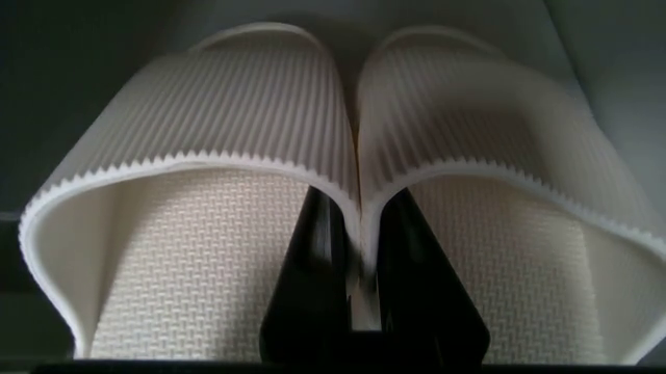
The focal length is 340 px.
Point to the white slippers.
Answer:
(208,135)

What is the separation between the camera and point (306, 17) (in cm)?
27.5

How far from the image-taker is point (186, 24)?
0.910 feet

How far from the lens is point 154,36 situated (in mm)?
274

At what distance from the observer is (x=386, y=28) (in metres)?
0.274

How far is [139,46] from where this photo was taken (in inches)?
10.57

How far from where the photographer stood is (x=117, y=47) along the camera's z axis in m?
0.262

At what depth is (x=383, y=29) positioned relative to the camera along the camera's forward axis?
275 millimetres
